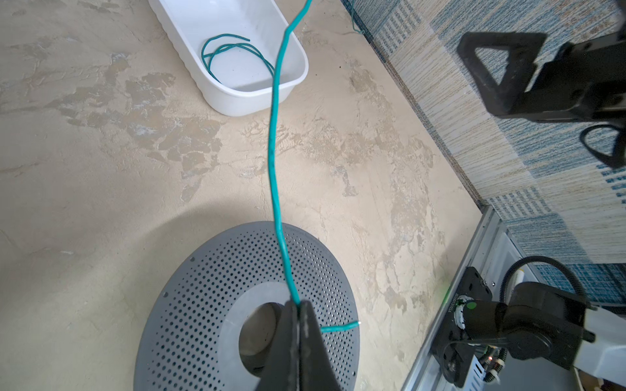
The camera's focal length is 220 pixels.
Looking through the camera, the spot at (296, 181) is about 33.8 cm away.
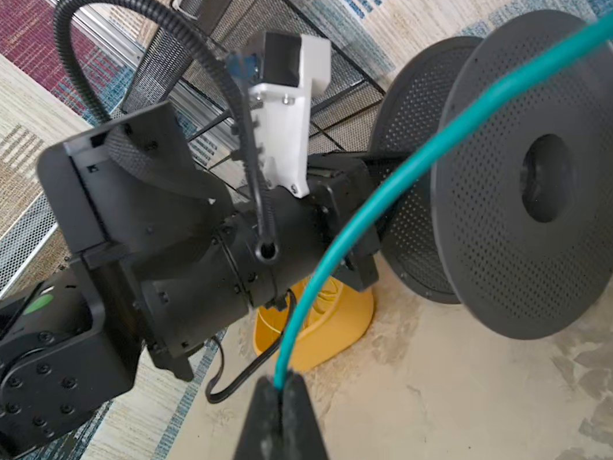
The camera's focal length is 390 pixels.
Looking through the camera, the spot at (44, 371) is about 17.9 cm away.
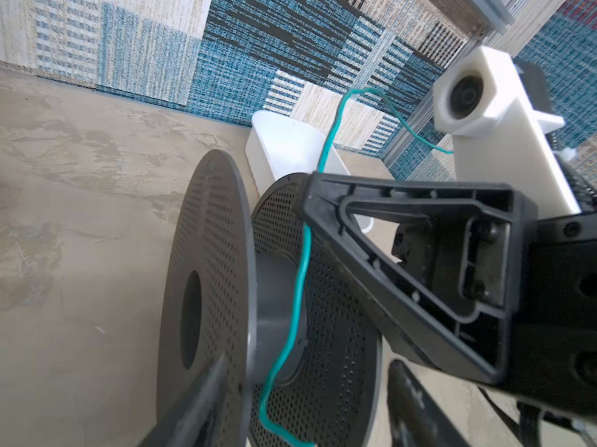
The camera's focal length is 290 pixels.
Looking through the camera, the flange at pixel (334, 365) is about 14.9 cm away.
